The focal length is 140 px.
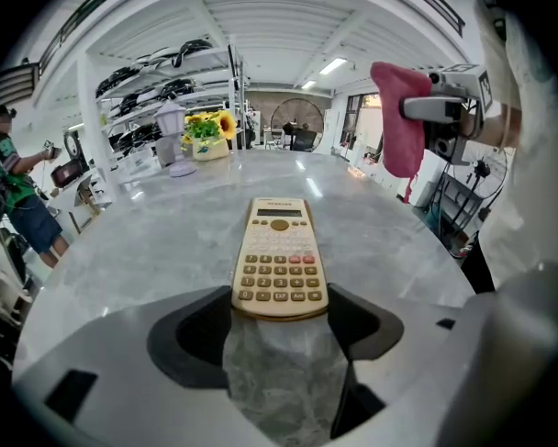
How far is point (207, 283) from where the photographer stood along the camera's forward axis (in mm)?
116

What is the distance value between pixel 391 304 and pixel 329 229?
11.4cm

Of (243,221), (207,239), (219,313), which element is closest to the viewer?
(219,313)

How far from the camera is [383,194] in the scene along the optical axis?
0.292m

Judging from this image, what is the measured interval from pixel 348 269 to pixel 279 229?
8.6cm

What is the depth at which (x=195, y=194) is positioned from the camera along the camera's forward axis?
0.795 feet

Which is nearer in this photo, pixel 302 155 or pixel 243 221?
pixel 243 221

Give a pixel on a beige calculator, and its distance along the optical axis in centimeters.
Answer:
(279, 261), 11.9 centimeters

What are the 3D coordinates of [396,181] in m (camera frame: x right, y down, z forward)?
(2.335, -0.826, 2.211)

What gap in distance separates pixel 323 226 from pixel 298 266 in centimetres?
8.9

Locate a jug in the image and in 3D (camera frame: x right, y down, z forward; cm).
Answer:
(164,152), at (-95.0, -58.2, 87.5)

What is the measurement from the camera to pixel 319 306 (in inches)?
3.62

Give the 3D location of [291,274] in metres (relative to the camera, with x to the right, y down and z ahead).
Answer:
(0.010, 0.043, 0.110)

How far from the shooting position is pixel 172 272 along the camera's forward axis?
0.119 meters

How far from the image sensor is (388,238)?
0.173 m

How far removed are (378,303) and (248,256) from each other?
5.18 inches

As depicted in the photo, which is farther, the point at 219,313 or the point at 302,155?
the point at 302,155

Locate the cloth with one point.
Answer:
(396, 115)

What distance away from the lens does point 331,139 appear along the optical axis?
15.984 ft

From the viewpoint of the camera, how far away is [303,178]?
318 mm
